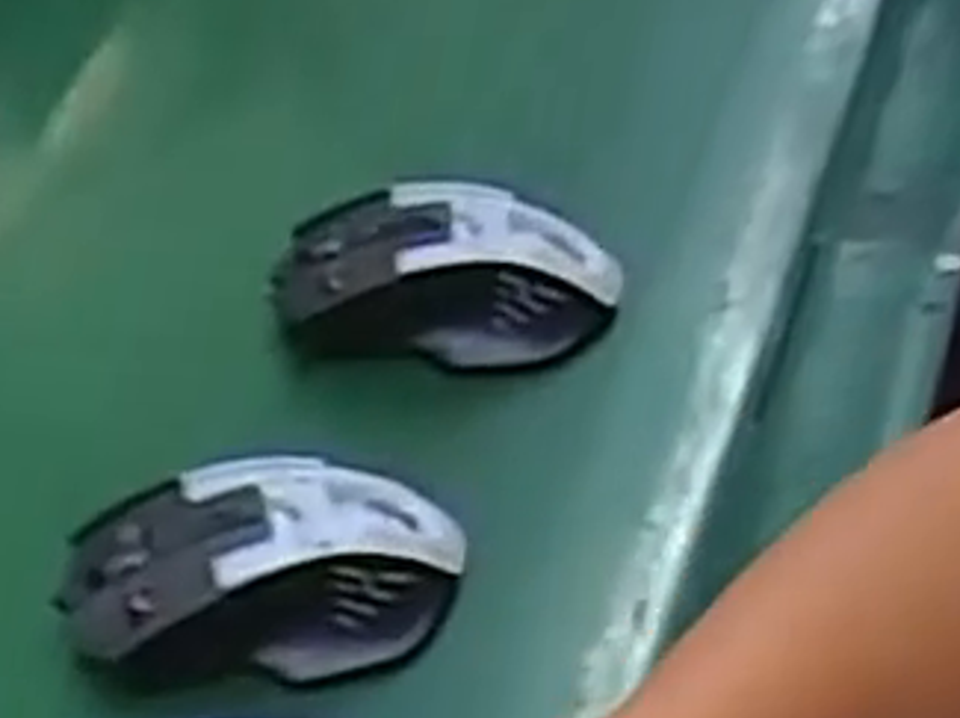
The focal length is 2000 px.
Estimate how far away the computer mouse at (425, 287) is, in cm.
68.3
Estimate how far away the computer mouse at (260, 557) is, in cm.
58.1
